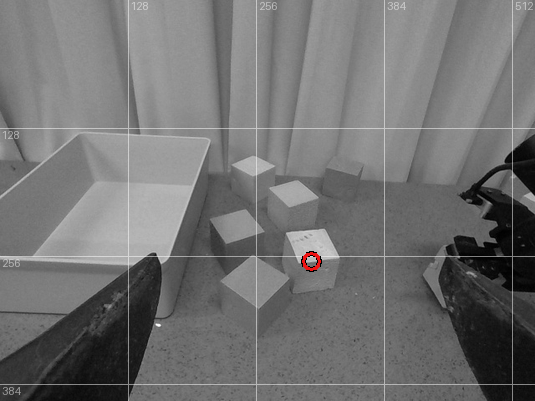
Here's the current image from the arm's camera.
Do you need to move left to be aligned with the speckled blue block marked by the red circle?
No

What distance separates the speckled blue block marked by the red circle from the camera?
Around 42.0 cm

